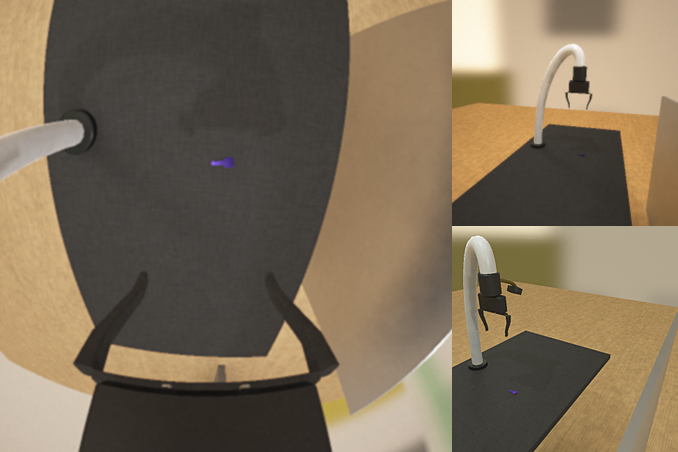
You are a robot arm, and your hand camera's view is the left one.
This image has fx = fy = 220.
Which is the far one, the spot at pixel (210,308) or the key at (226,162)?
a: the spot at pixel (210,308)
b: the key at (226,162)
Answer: a
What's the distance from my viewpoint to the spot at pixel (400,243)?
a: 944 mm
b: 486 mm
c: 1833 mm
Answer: b
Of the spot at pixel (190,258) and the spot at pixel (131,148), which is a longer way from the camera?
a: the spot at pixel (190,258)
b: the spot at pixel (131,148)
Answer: a
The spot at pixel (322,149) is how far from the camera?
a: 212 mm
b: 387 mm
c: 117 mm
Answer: b
